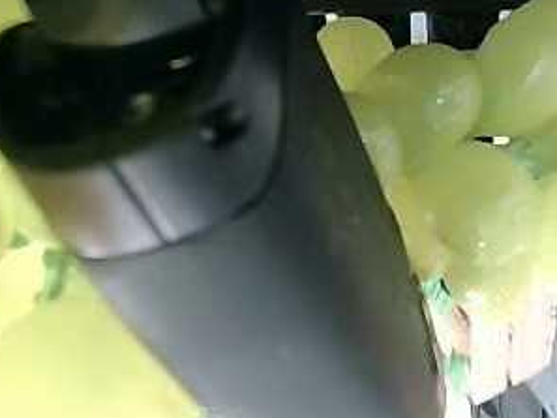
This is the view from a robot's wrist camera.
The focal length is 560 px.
The distance between the lens and the spot at pixel <143, 385> is 0.073 m.
The spot at pixel <533, 357> lies at roughly 0.640 m from the camera.
The spot at pixel <421, 261> lies at roughly 0.088 m from the camera.
The range from the camera to the spot at pixel <141, 377> is 0.073 m.
From the look of it, the spot at pixel <413, 109> is 0.091 m from the camera.
The estimated depth of the spot at pixel <289, 347> from the camera is 0.066 m.
The camera is separated from the spot at pixel <511, 244> by 0.084 m.
Taking depth into account, the spot at pixel <413, 109> and the spot at pixel <141, 377> are 0.056 m apart.
